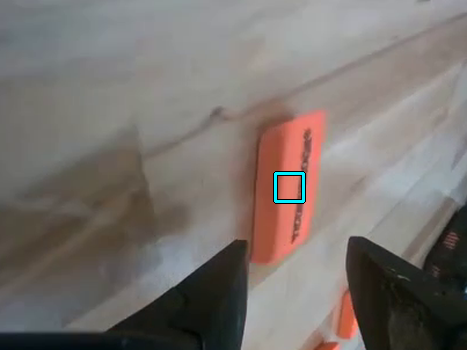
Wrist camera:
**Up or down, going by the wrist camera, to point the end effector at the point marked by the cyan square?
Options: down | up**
up

